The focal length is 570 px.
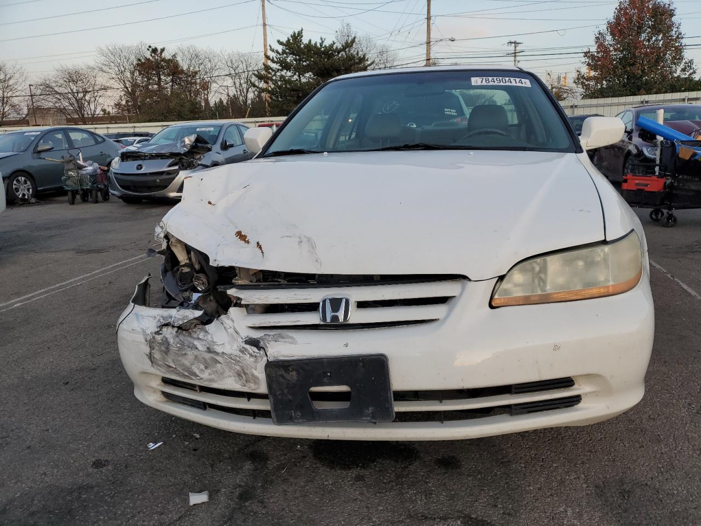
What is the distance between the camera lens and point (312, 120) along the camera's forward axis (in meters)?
3.34

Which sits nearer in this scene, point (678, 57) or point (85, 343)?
point (85, 343)

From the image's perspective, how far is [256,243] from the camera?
1.96 meters

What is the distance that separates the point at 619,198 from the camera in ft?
7.22

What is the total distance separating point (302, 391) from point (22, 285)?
14.3 feet

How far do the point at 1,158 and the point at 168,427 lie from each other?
10.8 metres

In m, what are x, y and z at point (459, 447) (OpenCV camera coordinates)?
(0.42, 0.72, 2.20)

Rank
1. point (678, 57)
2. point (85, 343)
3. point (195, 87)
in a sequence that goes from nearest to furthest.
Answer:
point (85, 343) < point (678, 57) < point (195, 87)

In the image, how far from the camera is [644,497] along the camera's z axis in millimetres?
1853

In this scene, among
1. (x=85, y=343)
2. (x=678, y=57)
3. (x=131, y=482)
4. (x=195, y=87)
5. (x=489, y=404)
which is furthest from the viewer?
(x=195, y=87)

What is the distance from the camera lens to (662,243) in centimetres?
592

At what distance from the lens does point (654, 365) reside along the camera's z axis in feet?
9.49

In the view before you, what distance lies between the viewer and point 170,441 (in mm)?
2328

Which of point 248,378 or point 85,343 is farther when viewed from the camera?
point 85,343

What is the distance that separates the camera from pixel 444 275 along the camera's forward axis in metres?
1.77

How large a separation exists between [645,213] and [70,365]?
24.9 feet

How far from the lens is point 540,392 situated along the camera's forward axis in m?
1.77

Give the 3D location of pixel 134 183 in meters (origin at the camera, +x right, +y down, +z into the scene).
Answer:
(-3.77, -1.39, 9.89)

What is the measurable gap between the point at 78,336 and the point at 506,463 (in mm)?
2811

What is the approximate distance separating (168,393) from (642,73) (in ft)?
120

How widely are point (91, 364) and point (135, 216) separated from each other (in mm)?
6542

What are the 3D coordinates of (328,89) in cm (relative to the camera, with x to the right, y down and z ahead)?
(-14, -111, 362)

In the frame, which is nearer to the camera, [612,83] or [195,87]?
[612,83]
